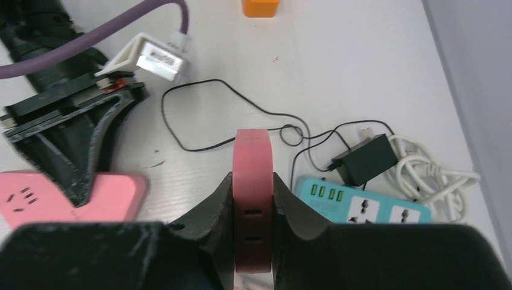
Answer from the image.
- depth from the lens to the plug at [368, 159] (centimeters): 33.4
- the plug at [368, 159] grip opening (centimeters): 4.6
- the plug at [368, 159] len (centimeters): 7.5
